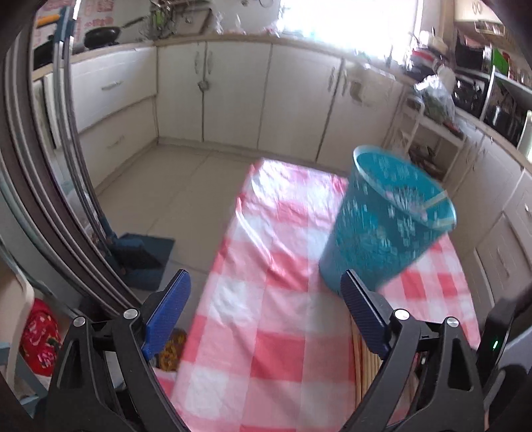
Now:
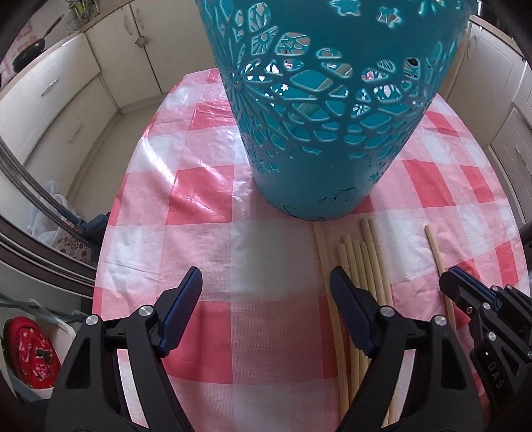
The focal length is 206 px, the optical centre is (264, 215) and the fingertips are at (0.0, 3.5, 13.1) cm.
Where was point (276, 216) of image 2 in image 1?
[330, 293]
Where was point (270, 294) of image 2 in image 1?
[326, 334]
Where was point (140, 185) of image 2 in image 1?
[243, 252]
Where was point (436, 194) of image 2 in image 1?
[415, 292]
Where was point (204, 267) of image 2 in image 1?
[291, 315]
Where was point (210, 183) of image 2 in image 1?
[293, 266]
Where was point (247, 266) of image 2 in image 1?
[315, 318]
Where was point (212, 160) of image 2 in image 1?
[293, 250]
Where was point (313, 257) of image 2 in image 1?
[348, 319]
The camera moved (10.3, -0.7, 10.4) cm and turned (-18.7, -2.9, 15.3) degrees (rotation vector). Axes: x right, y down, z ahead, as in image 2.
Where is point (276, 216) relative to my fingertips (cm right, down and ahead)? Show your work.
Same point in image 1: (330, 293)
Lens distortion: too large to triangulate
Depth by eye ≈ 14.8 cm
Right of the camera = (x − centre x) × depth / focal length = (276 − 264) × 14.8 / 206 = 0.9 cm
Down from the camera = (y − centre y) × depth / focal length = (216 − 215) × 14.8 / 206 = 0.1 cm
Offset = (right, down, depth) − fingertips = (0.9, 0.1, 14.8) − (0.0, 3.5, 13.1) = (0.9, -3.4, 1.7) cm
Between the fingers? no
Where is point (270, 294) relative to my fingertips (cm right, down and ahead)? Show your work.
Same point in image 1: (326, 334)
Lens distortion: too large to triangulate
Depth by eye ≈ 12.2 cm
Right of the camera ≈ 0.3 cm
Down from the camera ≈ 4.9 cm
Offset = (right, down, depth) − fingertips = (0.3, 4.9, 12.2) − (0.0, 3.5, 13.1) = (0.3, 1.4, -0.9) cm
Between the fingers? maybe
